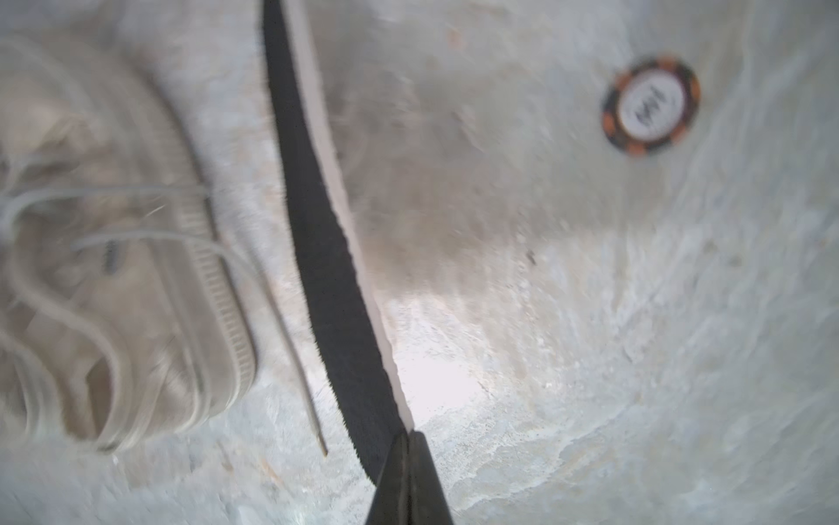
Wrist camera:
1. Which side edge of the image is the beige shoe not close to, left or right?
right
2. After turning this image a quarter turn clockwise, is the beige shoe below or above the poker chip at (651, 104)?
above
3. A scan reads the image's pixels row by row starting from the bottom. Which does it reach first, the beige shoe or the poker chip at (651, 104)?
the beige shoe
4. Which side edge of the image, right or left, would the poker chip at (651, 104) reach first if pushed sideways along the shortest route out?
right
